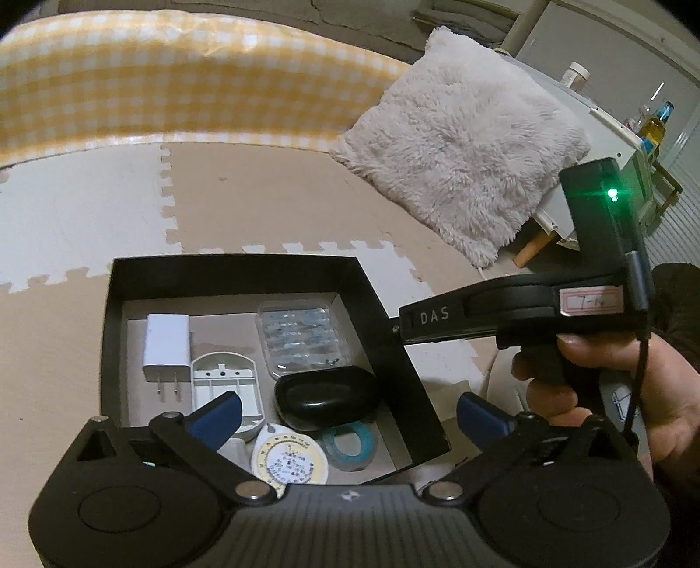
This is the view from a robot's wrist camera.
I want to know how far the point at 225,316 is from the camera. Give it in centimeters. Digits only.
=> 27.6
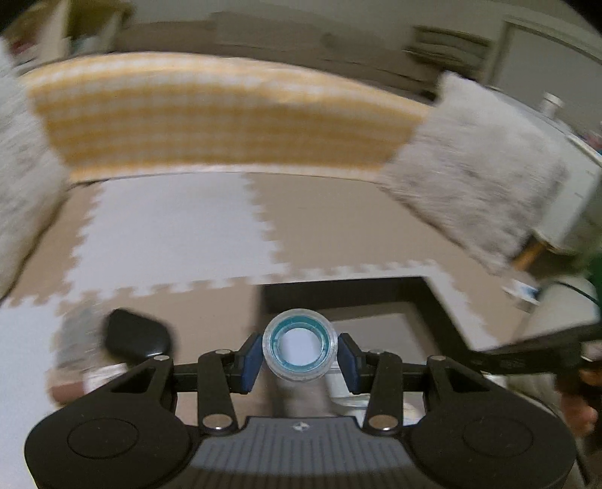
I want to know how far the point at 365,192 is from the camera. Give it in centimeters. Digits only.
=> 61.7
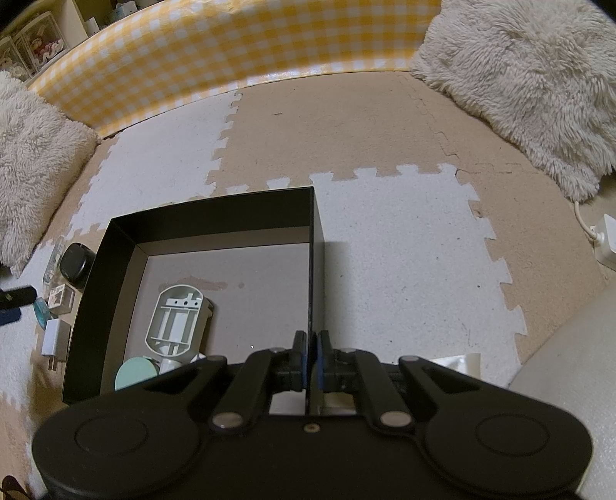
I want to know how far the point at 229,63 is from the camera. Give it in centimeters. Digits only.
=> 41.2
